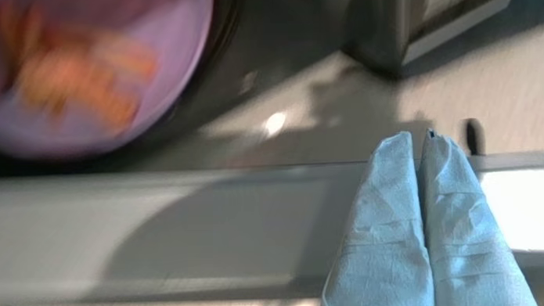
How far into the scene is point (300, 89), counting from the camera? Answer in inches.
17.4

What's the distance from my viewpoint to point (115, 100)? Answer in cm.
40.6

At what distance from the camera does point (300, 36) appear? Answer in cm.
44.9

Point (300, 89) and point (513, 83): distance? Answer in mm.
182

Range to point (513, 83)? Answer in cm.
40.3

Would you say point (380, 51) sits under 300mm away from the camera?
No.

